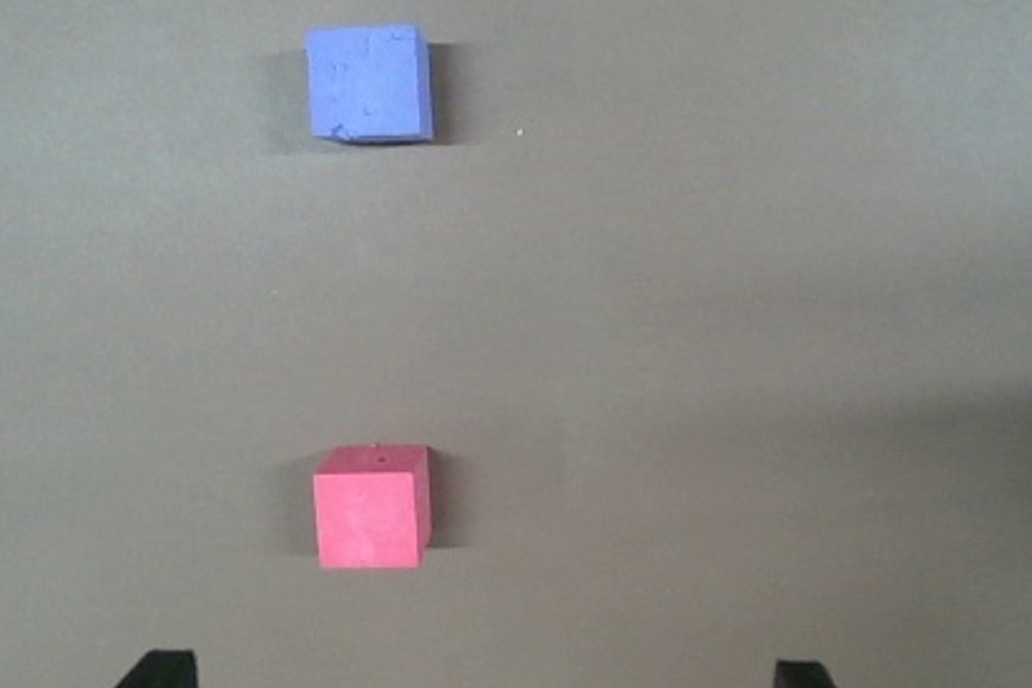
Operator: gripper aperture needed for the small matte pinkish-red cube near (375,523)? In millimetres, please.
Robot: It measures about 65 millimetres.
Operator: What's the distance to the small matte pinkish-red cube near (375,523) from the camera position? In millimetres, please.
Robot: It's about 576 millimetres away.
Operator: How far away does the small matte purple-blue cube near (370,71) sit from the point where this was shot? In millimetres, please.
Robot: It's about 533 millimetres away.
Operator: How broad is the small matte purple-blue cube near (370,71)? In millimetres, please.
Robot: It's about 64 millimetres across.
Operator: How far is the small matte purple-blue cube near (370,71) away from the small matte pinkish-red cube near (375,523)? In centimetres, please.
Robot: ~25.9 centimetres
